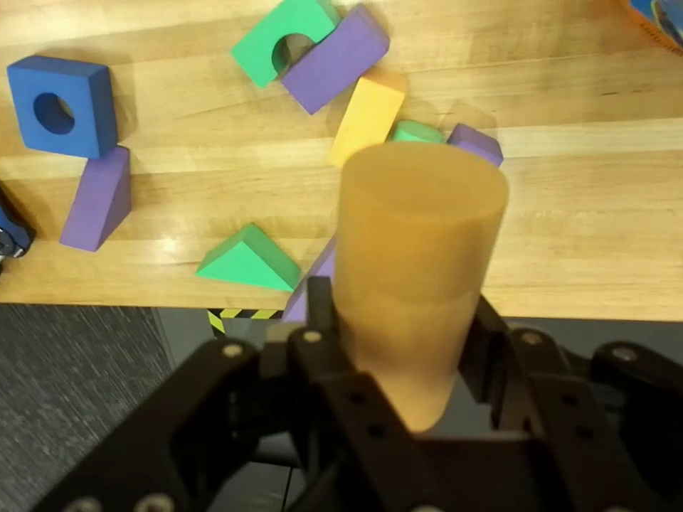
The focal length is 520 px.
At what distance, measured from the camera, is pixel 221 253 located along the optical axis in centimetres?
52.3

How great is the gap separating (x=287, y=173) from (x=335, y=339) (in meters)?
0.379

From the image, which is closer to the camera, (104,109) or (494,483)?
(494,483)

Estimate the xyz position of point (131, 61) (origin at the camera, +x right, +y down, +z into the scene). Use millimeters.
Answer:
(-183, -170, 441)

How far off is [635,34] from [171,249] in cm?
45.5

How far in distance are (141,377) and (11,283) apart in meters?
1.575

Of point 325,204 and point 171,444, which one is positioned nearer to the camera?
point 171,444

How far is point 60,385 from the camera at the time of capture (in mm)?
2154

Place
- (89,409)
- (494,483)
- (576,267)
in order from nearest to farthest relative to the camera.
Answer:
(494,483) < (576,267) < (89,409)

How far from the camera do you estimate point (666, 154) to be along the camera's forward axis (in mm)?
440

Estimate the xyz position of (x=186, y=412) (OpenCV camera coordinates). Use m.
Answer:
(-0.029, 0.029, 0.095)

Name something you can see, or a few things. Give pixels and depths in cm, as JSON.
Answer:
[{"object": "block", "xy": [422, 262], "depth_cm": 11.8}]

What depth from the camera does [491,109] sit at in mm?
433

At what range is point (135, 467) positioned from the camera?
0.081m

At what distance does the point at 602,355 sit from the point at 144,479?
0.102m

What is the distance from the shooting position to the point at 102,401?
2.184m

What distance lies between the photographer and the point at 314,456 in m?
0.104

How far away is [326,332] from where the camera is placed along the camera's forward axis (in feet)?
0.420
